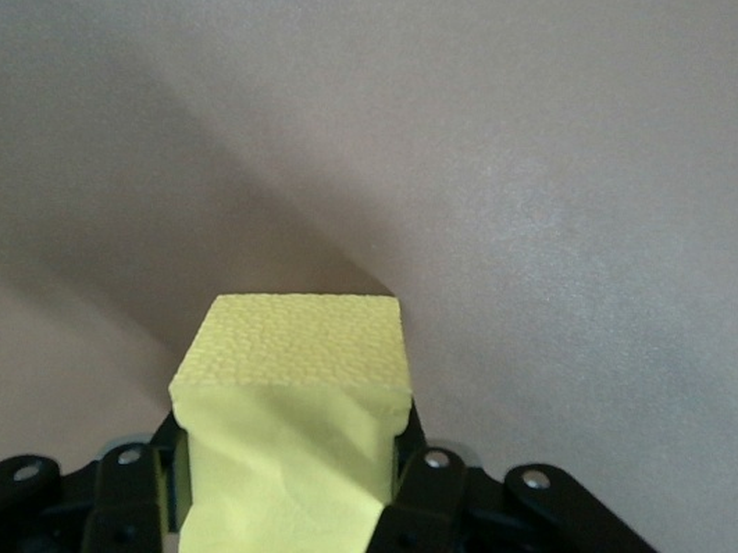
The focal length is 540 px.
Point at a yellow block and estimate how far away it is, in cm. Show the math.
Position in the image: (292, 385)
Endpoints: (179, 423), (406, 423)
Size in the image = 406 - 179 = 227 px
Physical size: about 5.4 cm
Distance from the camera = focal length * physical size / size in the image = 540 * 5.4 / 227 = 12.8 cm
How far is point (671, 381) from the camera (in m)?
0.183
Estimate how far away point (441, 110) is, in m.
0.164
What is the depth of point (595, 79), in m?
0.160
